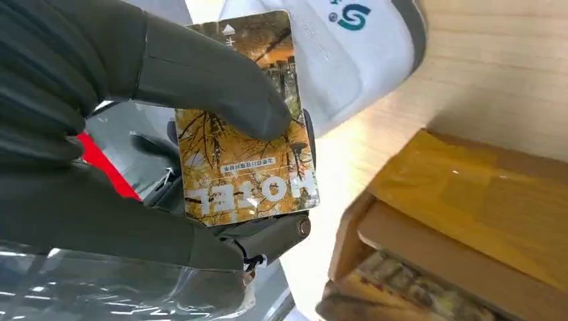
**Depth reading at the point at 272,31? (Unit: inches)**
5.0 inches

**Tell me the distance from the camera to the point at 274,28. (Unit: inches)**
5.0 inches

